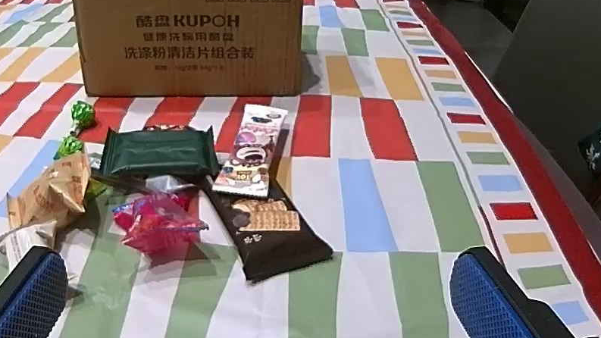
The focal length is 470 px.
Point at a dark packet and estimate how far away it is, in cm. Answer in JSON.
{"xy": [267, 250], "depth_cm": 29.4}
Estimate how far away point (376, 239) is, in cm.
32.2
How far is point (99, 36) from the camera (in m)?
0.46
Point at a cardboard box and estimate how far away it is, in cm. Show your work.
Pixel: (170, 14)
Edge pixels: (75, 15), (301, 15)
Size in pixels = 301 - 75 = 226 px
Actual size ~ 22.9 cm
Depth = focal length * actual size / size in pixels = 470 * 22.9 / 226 = 47.6 cm
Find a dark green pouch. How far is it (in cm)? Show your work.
Pixel: (145, 151)
Edge pixels: (102, 153), (214, 153)
Size in pixels = 214 - 102 = 112 px
Actual size ~ 9.1 cm
Depth = focal length * actual size / size in pixels = 470 * 9.1 / 112 = 38.2 cm
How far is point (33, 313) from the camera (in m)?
0.09
